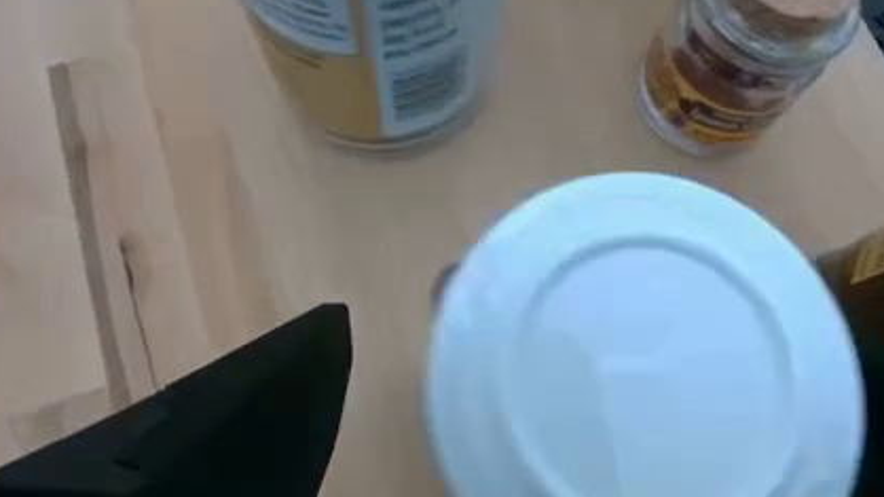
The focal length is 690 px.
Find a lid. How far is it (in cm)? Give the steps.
Pixel: (646, 396)
Endpoints: (428, 385), (859, 385)
Size in the image = 859 - 428 = 431 px
True size ≈ 4.4 cm
Depth = focal length * true size / size in the image = 690 * 4.4 / 431 = 7.0 cm
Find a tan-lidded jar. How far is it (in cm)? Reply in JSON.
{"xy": [749, 41], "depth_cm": 15.2}
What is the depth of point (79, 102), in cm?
33.8
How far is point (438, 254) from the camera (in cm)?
18.1
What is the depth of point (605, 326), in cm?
6.8
